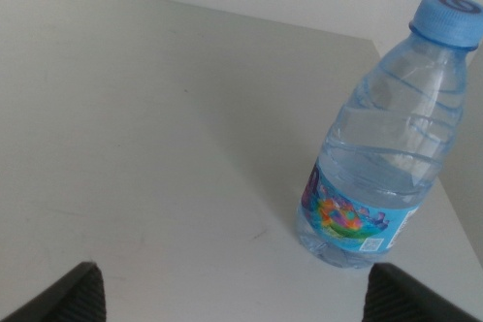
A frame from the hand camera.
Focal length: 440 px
The blue cap — how far ahead of the fingertips along the approach axis?
A: 21 cm
B: 10 cm
Answer: B
Up or down relative to the camera picture to get the arm pointing at the blue cap?
A: up
B: down
Answer: A
Figure out whether the blue cap lies left or right of the hand.
A: left
B: right
Answer: B
In the left-right direction, how far is the bottle at (x=387, y=144) from the fingers?
A: right: 8 cm
B: left: 8 cm
Answer: A
